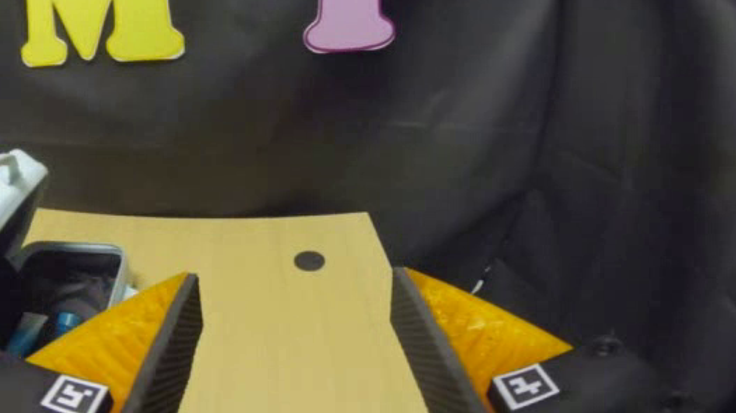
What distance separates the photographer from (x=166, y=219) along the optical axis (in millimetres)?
766

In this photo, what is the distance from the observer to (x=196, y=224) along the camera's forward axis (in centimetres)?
77.1

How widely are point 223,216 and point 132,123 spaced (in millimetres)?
281

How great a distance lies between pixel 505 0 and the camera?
2.152 ft

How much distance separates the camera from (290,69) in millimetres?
629

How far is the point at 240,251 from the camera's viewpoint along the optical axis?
28.71 inches

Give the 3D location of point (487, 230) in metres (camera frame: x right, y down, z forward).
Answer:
(0.286, 0.083, 0.976)

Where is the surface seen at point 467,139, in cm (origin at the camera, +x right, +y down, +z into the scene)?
(20.6, -14.5, 80.8)

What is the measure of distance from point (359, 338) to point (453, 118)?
49.2 cm

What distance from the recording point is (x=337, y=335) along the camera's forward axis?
597 mm

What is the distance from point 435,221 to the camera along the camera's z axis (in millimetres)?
919

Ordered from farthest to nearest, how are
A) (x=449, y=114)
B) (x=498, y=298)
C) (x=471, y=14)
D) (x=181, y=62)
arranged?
(x=498, y=298), (x=449, y=114), (x=471, y=14), (x=181, y=62)

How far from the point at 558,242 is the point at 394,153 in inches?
17.50

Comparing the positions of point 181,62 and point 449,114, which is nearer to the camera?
point 181,62

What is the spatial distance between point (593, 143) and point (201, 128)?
754mm

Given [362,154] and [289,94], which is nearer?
[289,94]

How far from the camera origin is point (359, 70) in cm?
66.8
